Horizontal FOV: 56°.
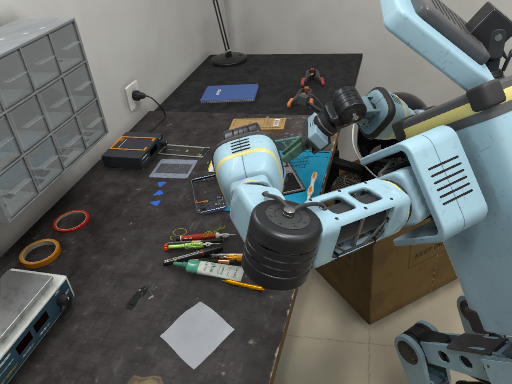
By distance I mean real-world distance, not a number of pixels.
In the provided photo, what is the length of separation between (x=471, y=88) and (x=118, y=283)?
0.789m

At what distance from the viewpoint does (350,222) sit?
0.671m

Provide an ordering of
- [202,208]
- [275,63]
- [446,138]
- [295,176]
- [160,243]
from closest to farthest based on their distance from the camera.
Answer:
[446,138] → [160,243] → [202,208] → [295,176] → [275,63]

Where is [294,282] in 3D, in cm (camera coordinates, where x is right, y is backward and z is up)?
(5.0, -62.9, -11.8)

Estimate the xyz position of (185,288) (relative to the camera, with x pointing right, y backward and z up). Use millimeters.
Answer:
(-148, -1011, -203)

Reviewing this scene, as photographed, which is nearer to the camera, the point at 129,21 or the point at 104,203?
the point at 104,203

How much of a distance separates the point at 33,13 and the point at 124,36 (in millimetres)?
429

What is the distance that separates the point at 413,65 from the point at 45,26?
6.132 feet

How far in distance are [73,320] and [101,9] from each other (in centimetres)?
97.7

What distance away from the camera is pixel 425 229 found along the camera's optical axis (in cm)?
86.2

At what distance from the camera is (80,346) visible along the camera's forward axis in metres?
0.909

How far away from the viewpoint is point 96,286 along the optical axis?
1042 millimetres

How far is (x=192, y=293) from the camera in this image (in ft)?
3.270

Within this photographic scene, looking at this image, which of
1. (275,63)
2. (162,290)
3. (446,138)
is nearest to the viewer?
(446,138)

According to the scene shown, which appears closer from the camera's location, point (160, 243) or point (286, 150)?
point (160, 243)

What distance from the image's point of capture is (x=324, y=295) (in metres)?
2.003

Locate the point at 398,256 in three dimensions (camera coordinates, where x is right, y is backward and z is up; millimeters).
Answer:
(511, -1725, -231)

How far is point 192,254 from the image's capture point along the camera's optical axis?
1078 mm

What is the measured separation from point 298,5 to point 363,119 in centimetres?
143.3

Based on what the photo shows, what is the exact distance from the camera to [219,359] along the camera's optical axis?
855mm

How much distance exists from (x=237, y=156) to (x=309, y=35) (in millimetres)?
1893

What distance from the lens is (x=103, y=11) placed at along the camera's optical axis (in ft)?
4.903

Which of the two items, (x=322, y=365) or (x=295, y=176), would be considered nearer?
(x=295, y=176)
